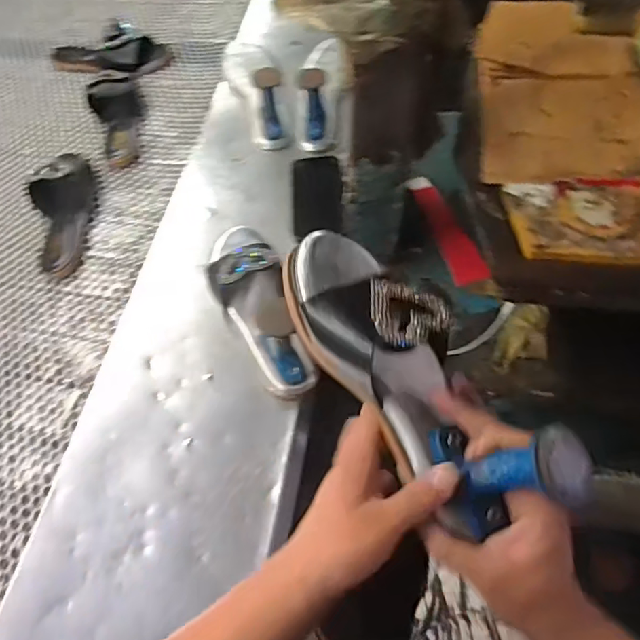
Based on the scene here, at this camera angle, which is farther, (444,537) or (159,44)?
(159,44)

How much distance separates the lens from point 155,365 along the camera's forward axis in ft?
2.073

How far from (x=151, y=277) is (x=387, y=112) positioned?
363mm

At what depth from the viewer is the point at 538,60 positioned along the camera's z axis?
653mm

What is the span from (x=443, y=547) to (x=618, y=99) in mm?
523

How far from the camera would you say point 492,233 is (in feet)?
1.859

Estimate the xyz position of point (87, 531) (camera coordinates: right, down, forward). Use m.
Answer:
(-0.236, 0.215, 0.530)

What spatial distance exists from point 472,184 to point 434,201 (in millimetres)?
180

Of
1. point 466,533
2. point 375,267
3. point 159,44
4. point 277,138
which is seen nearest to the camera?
point 466,533

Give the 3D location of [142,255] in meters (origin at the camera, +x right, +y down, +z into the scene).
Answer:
(-0.253, -0.091, 0.746)

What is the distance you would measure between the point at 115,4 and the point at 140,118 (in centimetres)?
38.5

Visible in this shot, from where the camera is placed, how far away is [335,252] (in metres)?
0.418

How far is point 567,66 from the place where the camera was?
64.3cm

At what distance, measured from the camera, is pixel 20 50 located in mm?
1071

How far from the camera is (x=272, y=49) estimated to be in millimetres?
934

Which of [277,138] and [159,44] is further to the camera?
[159,44]

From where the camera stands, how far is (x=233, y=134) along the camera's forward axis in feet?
2.784

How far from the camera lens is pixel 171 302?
677mm

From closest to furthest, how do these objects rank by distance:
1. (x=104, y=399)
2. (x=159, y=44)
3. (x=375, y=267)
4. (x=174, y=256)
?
(x=375, y=267) → (x=104, y=399) → (x=174, y=256) → (x=159, y=44)

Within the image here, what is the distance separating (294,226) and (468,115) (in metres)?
0.246

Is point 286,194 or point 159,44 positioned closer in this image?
point 286,194

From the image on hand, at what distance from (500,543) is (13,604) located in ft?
1.454

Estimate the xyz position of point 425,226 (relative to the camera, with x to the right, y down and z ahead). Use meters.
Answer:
(0.143, -0.129, 0.766)
